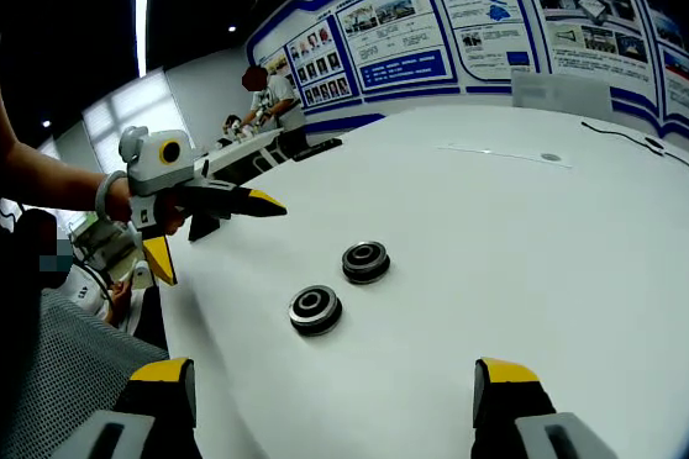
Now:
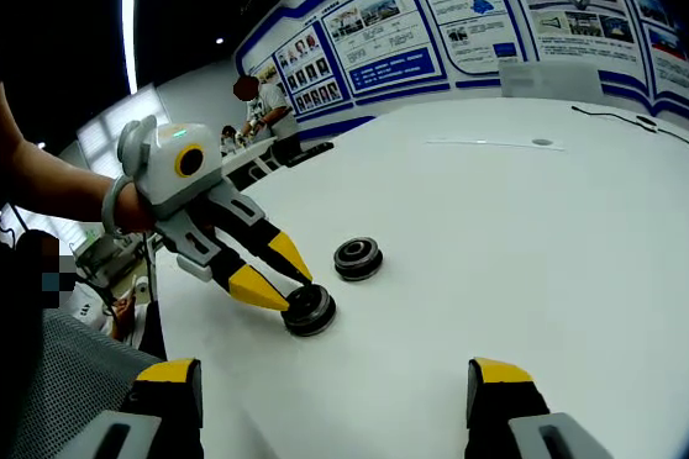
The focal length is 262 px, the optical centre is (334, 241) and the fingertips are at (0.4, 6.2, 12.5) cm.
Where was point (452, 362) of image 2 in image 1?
[456, 365]
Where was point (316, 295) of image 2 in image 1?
[324, 296]
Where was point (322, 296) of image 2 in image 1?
[330, 298]
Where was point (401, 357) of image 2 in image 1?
[406, 360]
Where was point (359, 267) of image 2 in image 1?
[367, 271]
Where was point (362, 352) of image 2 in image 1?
[367, 354]
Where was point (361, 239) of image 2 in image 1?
[369, 244]
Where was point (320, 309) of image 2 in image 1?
[328, 310]
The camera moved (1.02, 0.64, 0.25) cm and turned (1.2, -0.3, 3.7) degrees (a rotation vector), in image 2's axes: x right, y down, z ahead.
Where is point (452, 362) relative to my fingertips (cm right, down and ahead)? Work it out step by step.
Same point in image 1: (456, 365)
Lens distortion: too large to triangulate
Estimated depth ≈ 13.2 cm
Right of the camera ≈ 7.0 cm
Down from the camera ≈ 7.2 cm
From the fingertips = (right, down, depth) - fingertips = (7.0, 7.2, 13.2) - (0.4, 6.2, 12.5) = (6.6, 1.0, 0.7) cm
Between the fingers? no
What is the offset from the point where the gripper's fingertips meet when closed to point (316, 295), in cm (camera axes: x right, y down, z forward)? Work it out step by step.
Same point in image 1: (324, 296)
Lens distortion: small
Corrected for the turn = (324, 296) rotated by (-1.2, 0.3, -3.7) degrees = (329, 302)
Parallax in x = 329 - 316 = 13 px
Pixels from centre = 329 - 334 = -5 px
Depth = (focal length · move right - pixels from centre · move ahead) / parallax = (262 · 1.02 - (-5) · 0.25) / 13 = (267.24 - (-1.25)) / 13 = 268.49 / 13 = 20.7 cm
Right of the camera = (x - centre x) · depth / focal length = (316 - 334) · 20.7 / 262 = -1.4 cm
Down from the camera = (y - centre y) · depth / focal length = (295 - 241) · 20.7 / 262 = 4.3 cm
From the fingertips = (right, down, depth) - fingertips = (-1.4, 4.3, 20.7) - (0.4, 6.2, 12.5) = (-1.8, -1.9, 8.2) cm
Between the fingers? no
